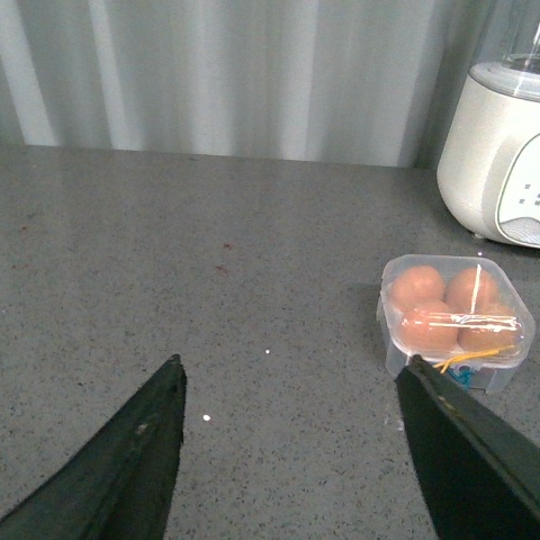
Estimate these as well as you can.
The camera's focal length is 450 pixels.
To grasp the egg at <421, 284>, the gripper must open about 1.8 in.
